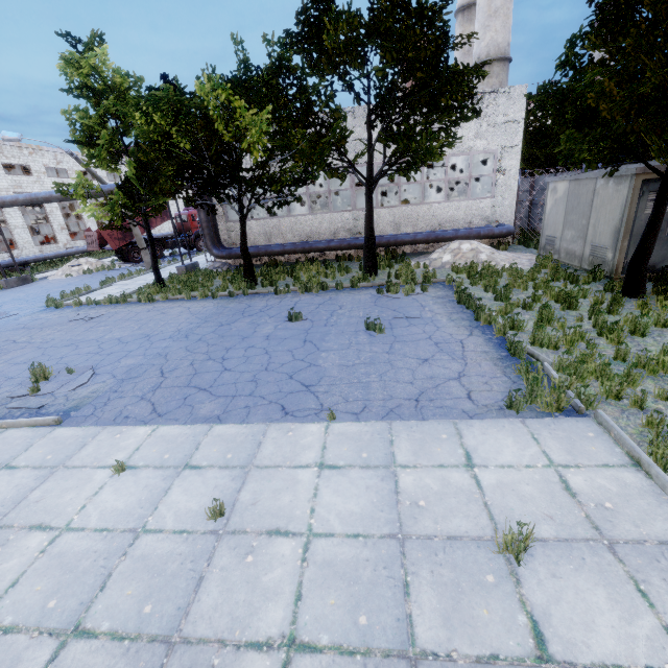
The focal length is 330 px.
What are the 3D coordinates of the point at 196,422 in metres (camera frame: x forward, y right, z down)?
(5.84, -2.40, 1.54)

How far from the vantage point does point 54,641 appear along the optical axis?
116 inches

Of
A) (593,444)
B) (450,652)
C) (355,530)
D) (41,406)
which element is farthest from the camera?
(41,406)

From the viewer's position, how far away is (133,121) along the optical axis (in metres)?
13.6

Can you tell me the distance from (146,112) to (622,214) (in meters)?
16.1

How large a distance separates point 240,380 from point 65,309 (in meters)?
12.6

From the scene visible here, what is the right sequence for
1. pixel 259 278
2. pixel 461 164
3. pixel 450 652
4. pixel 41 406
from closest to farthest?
1. pixel 450 652
2. pixel 41 406
3. pixel 259 278
4. pixel 461 164

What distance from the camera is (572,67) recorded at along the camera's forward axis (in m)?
8.02

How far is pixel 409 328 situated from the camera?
29.6ft

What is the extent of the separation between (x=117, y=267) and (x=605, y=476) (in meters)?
30.8

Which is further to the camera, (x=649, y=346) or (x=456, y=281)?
(x=456, y=281)

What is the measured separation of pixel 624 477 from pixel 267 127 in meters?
17.3

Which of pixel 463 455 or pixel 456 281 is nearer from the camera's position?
pixel 463 455

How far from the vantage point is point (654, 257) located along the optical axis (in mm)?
11031

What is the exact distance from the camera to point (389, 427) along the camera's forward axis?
5238 mm

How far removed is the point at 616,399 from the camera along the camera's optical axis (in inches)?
210

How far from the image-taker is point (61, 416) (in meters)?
6.41

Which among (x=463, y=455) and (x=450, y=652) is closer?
(x=450, y=652)

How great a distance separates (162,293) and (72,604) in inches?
518

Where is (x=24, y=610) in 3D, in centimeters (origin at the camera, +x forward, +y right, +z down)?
(320, -297, 265)

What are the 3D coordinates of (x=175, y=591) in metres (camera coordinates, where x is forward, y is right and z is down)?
(3.24, -1.53, 2.49)

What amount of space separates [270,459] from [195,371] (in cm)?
386

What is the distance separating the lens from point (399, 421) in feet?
17.6
